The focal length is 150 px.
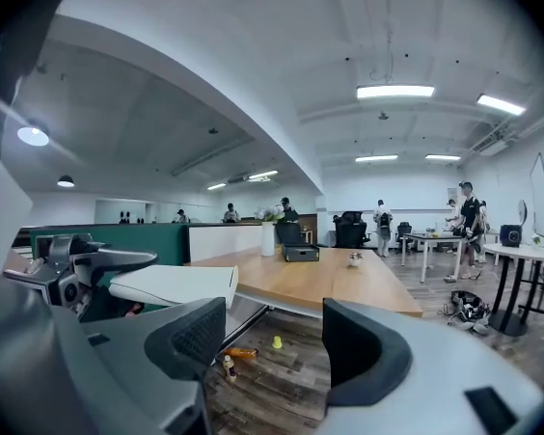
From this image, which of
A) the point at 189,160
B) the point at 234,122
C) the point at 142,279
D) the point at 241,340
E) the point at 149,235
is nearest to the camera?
the point at 142,279

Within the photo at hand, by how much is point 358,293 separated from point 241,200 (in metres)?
6.288

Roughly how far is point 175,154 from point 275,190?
4.031 meters

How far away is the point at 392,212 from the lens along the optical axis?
13.697 feet

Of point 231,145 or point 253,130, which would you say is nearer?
point 253,130

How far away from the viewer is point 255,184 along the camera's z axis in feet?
20.841

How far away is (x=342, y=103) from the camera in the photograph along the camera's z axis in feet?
8.514

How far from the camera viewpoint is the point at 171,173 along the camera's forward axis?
5503 millimetres

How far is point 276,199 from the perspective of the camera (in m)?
6.071

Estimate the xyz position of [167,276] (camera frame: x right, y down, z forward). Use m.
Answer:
(-0.120, 0.066, 0.137)

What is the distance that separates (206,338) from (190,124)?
13.909ft

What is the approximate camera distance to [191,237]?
30.15 inches

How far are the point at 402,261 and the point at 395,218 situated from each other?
2061 mm

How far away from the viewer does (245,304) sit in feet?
3.812

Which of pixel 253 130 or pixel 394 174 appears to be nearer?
pixel 253 130

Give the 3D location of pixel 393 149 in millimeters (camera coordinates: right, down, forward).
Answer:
(3913, -2239, 3741)

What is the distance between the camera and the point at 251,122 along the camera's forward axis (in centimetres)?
152.9

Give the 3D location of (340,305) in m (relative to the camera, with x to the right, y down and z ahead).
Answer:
(0.041, 0.053, 0.075)

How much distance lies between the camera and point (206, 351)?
59mm

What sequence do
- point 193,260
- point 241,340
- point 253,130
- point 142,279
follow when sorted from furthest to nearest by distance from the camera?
1. point 253,130
2. point 241,340
3. point 193,260
4. point 142,279

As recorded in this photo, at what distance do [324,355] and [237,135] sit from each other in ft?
14.772

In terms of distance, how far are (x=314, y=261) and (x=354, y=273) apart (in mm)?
257

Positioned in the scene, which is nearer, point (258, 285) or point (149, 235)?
point (258, 285)
